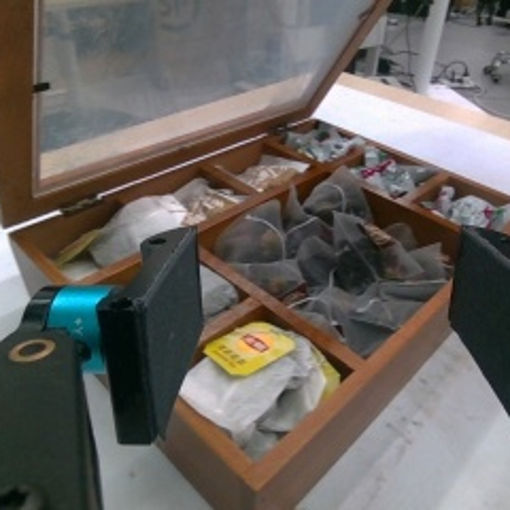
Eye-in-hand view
For the yellow-tagged tea bag, the width is 33 millimeters.
The yellow-tagged tea bag lies at roughly 192 millimeters from the camera.
